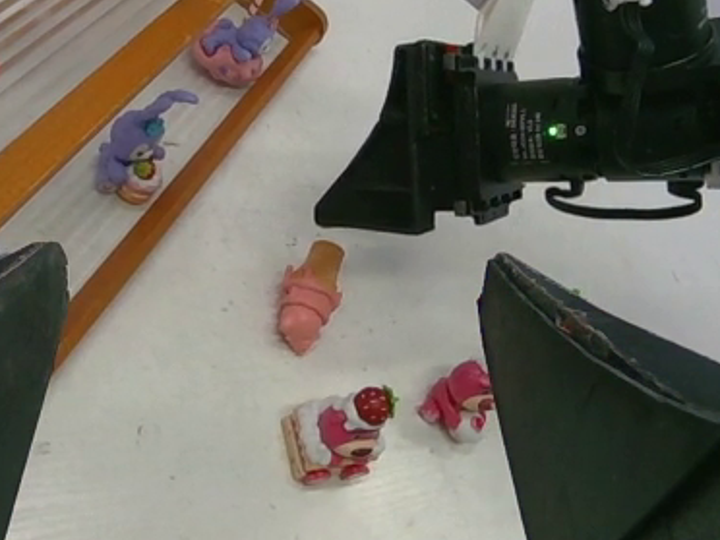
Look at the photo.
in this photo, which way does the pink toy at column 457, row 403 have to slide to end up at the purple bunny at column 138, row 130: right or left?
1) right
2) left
2

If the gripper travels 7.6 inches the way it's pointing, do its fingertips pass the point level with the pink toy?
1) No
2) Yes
2

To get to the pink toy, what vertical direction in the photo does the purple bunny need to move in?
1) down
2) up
1

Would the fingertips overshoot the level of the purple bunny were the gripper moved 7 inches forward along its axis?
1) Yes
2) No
2

